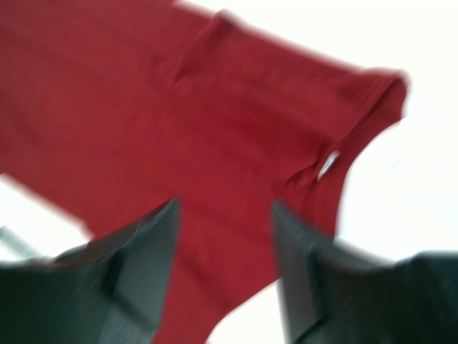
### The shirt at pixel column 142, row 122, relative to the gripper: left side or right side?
left

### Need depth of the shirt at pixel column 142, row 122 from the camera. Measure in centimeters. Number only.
34.4

